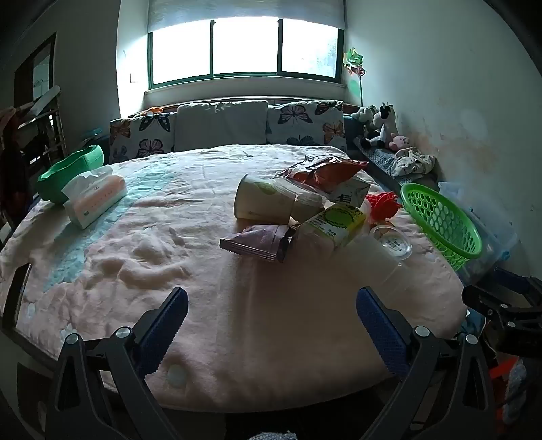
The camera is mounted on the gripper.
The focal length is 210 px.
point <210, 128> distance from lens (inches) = 44.4
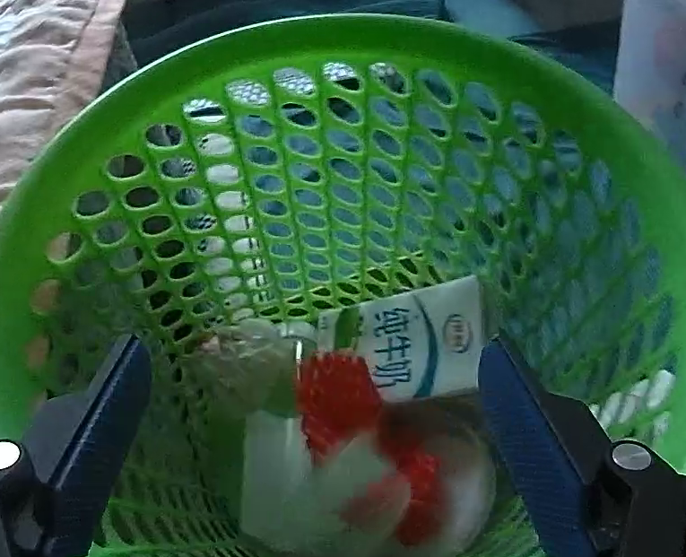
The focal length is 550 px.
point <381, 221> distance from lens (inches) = 13.2
